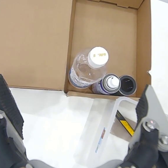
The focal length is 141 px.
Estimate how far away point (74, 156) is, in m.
0.36
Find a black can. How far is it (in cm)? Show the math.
Pixel: (127, 84)
Edges: (122, 95), (131, 76)
Size in pixels = sqrt((131 - 122)**2 + (95 - 76)**2) = 21 px
Physical size ~ 5.2 cm
Depth = focal length * physical size / size in pixels = 141 * 5.2 / 21 = 34.9 cm
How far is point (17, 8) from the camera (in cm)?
36.2
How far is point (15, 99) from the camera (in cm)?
36.2
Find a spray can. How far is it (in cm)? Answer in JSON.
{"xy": [109, 81], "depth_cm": 29.3}
